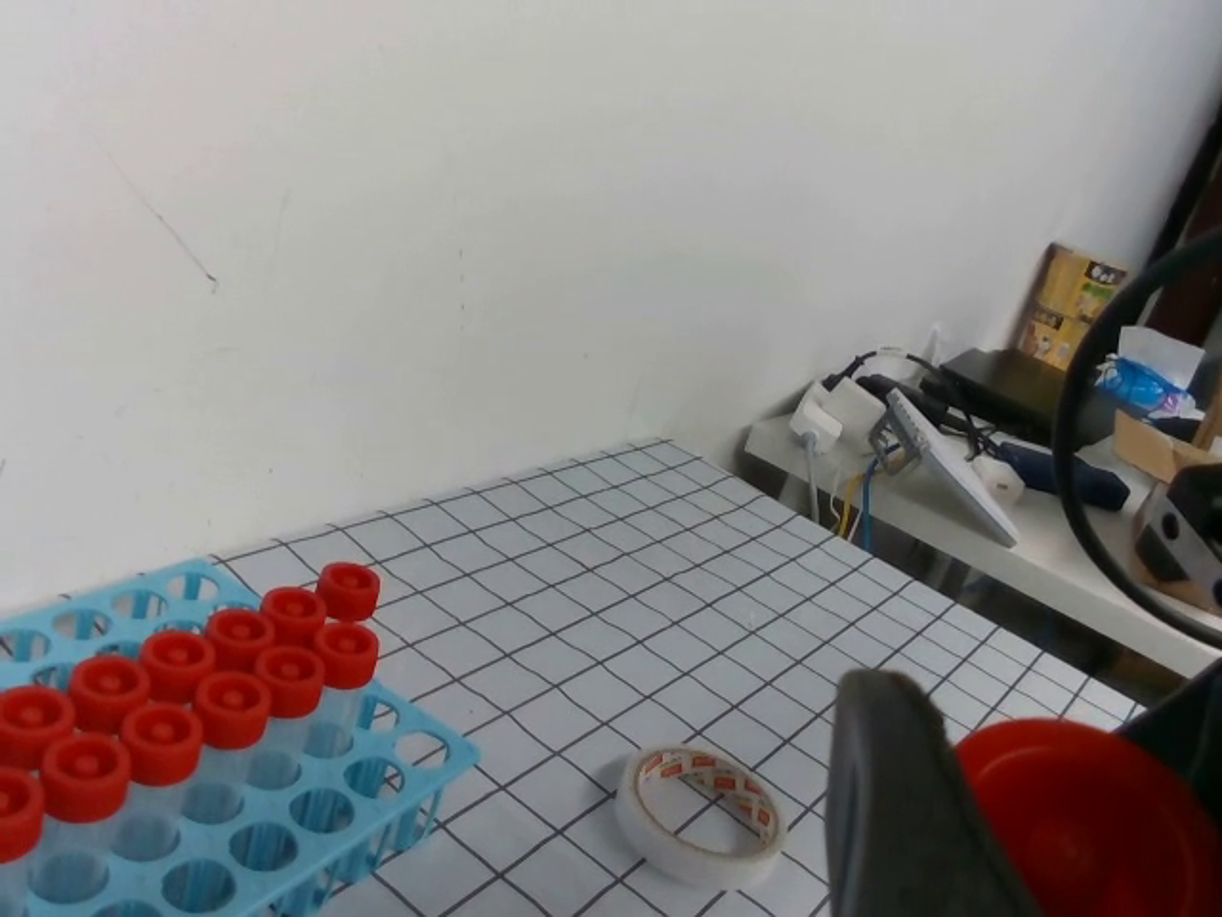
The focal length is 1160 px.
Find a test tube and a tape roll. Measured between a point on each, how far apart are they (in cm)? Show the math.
Test tube: at (86, 765), depth ≈ 40.0 cm
Tape roll: at (701, 868), depth ≈ 54.1 cm
Gap across the image ≈ 23.6 cm
Depth gap = 54.1 − 40.0 = 14.1 cm
Distance = √(gap across the image² + depth gap²) = √(23.6² + 14.1²) = 27.5 cm
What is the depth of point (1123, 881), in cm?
11.3
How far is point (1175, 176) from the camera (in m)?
2.11
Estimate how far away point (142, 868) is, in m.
0.41
